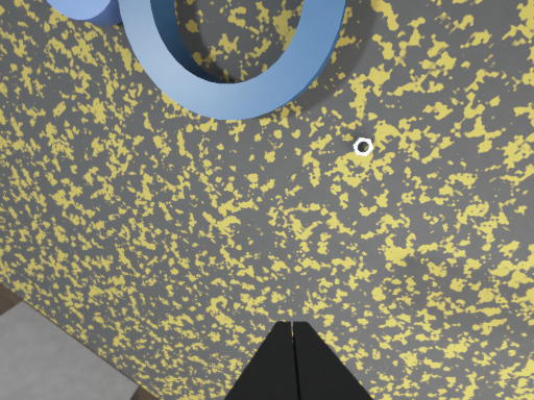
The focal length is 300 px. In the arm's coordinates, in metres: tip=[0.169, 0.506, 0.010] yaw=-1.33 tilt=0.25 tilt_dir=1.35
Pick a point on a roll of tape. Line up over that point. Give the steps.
Roll of tape: at (240, 99)
Going straight down, the gripper lands at: (312, 228)
Offset right in the picture ≈ -0.040 m
Offset up in the picture ≈ 0.081 m
Picture right, in the arm's axes = (cos(yaw), sin(yaw)) = (cos(-1.33), sin(-1.33)) = (0.238, -0.971)
Picture up, in the arm's axes = (-sin(yaw), cos(yaw)) = (0.971, 0.238)
Move = offset right * picture right + offset up * picture up = -0.040 * (0.238, -0.971) + 0.081 * (0.971, 0.238) = (0.069, 0.058) m
Goal = tip + move = (0.169, 0.506) + (0.069, 0.058) = (0.238, 0.564) m
Length of the move = sqrt(0.069^2 + 0.058^2) = 0.090 m
Lined up before the move (within 0.02 m)? 0.090 >= 0.02, so no
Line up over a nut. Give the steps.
Nut: at (365, 151)
Going straight down, the gripper lands at: (312, 228)
Offset right in the picture ≈ 0.027 m
Offset up in the picture ≈ 0.054 m
Picture right, in the arm's axes = (cos(yaw), sin(yaw)) = (cos(-1.33), sin(-1.33)) = (0.238, -0.971)
Picture up, in the arm's axes = (-sin(yaw), cos(yaw)) = (0.971, 0.238)
Move = offset right * picture right + offset up * picture up = 0.027 * (0.238, -0.971) + 0.054 * (0.971, 0.238) = (0.059, -0.013) m
Goal = tip + move = (0.169, 0.506) + (0.059, -0.013) = (0.228, 0.493) m
Length of the move = sqrt(0.059^2 + (-0.013)^2) = 0.060 m
Lined up before the move (within 0.02 m)? 0.060 >= 0.02, so no
